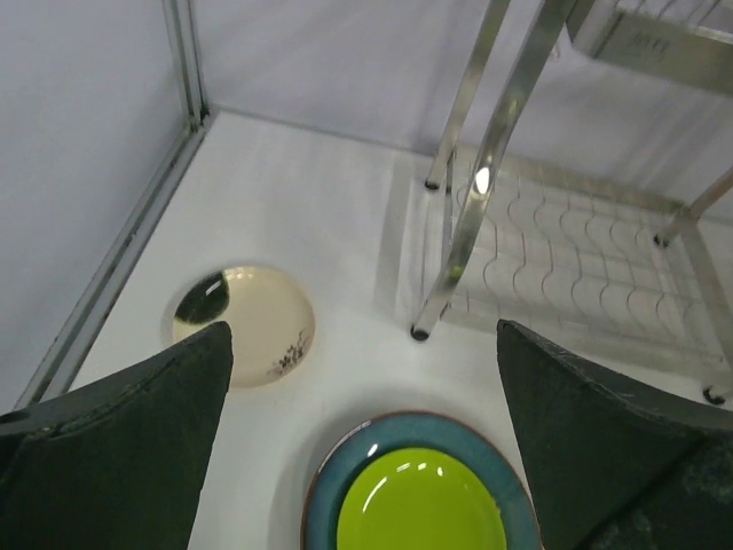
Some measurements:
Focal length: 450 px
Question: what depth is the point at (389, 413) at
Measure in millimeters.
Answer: About 473 millimeters

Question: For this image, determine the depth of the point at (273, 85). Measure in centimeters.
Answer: About 69.2 centimeters

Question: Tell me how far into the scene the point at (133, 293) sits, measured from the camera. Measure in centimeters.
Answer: About 50.1 centimeters

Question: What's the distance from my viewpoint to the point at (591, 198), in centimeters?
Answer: About 72.9 centimeters

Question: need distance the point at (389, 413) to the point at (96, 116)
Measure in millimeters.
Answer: About 458 millimeters

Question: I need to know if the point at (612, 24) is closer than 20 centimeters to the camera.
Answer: No

